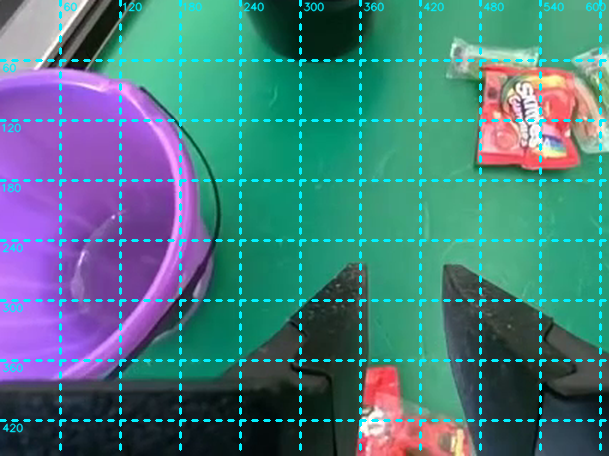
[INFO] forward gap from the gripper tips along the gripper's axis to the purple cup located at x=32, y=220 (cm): 18.6
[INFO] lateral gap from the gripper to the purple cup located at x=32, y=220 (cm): 23.2 to the left
